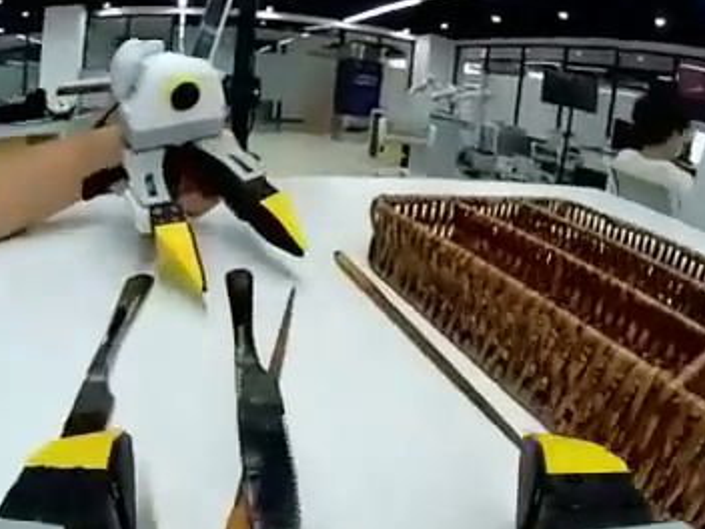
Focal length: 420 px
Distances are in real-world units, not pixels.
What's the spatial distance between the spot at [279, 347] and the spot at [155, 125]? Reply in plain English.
Looks like 185mm.
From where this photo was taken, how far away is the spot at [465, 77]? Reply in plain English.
About 5673mm from the camera.
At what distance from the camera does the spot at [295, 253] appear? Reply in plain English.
Estimated at 281mm.
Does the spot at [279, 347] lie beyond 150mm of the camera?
Yes.
